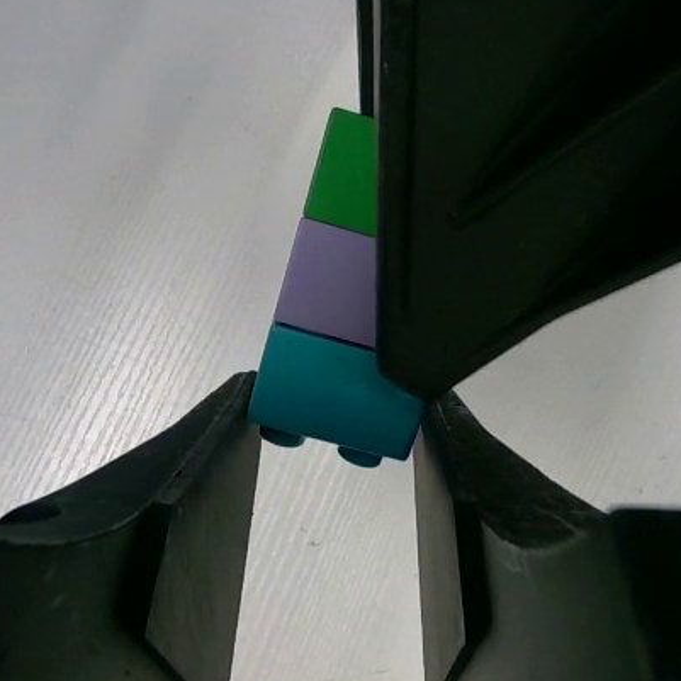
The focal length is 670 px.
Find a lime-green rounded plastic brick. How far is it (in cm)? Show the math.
Pixel: (342, 199)
Edges: (338, 227), (368, 117)
Apparent span = √((368 - 338)² + (227 - 117)²) = 114 px
Actual span ≈ 1.9 cm
Depth = focal length · actual span / apparent span = 670 · 1.9 / 114 = 11.2 cm
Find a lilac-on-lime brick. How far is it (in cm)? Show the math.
Pixel: (326, 292)
Edges: (323, 335), (350, 232)
Apparent span = √((350 - 323)² + (335 - 232)²) = 106 px
Actual span ≈ 1.9 cm
Depth = focal length · actual span / apparent span = 670 · 1.9 / 106 = 12.0 cm
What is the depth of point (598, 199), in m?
0.085
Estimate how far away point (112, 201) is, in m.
0.262
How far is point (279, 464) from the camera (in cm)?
26.5
